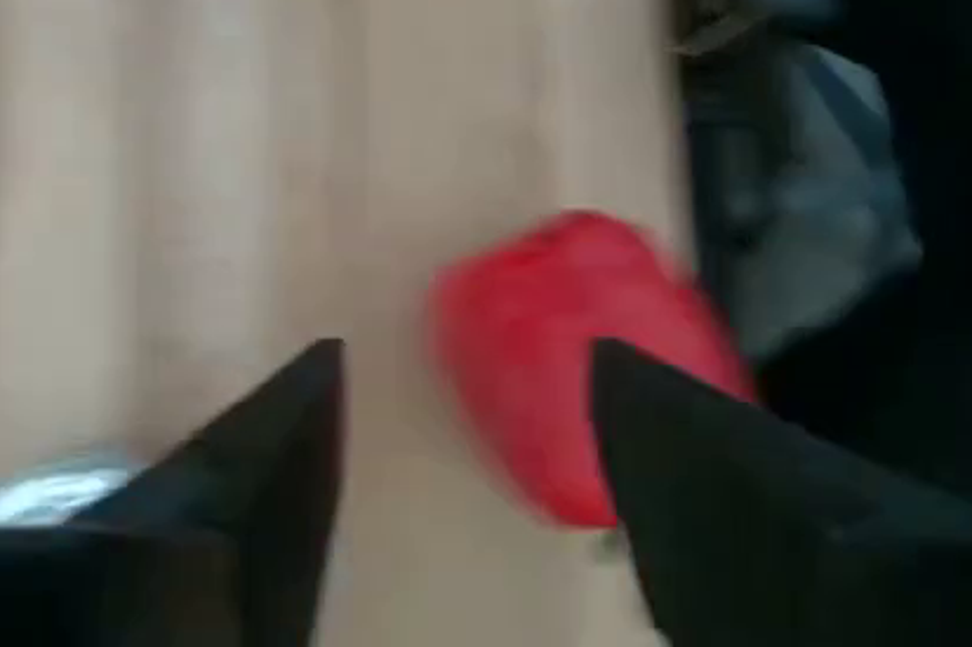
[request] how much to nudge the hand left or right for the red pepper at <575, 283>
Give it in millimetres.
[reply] right by 40 mm
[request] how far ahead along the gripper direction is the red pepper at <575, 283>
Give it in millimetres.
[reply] 102 mm
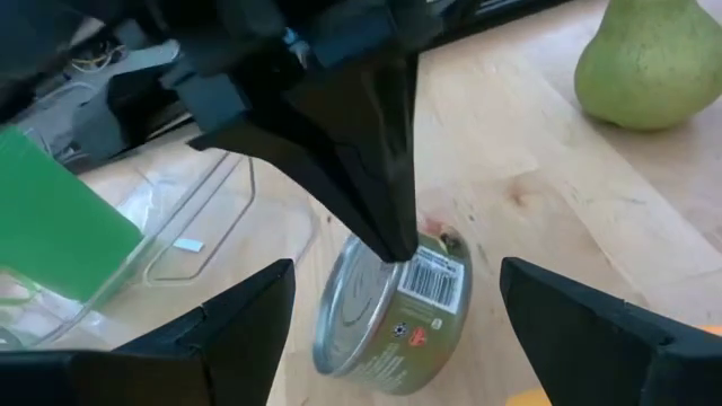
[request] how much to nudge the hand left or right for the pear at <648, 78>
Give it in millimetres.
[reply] right by 153 mm
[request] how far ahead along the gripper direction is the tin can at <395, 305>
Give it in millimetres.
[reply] 14 mm
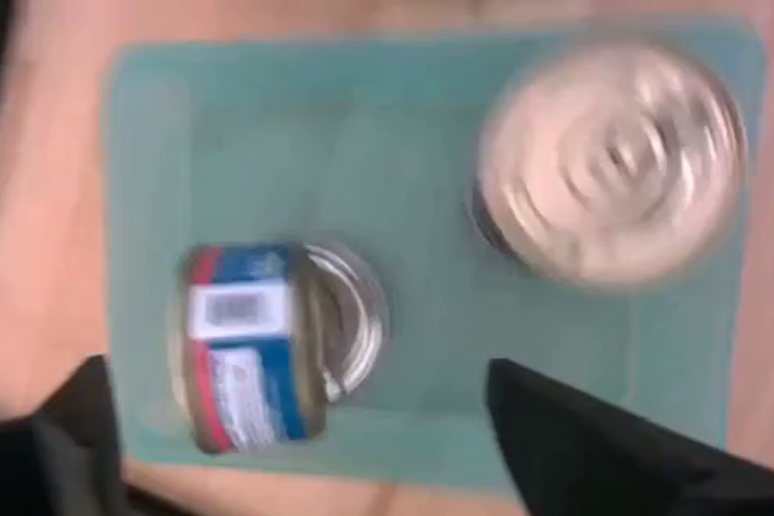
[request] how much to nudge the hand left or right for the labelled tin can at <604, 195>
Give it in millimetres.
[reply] right by 96 mm
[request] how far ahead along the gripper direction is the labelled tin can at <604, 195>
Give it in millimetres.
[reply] 92 mm
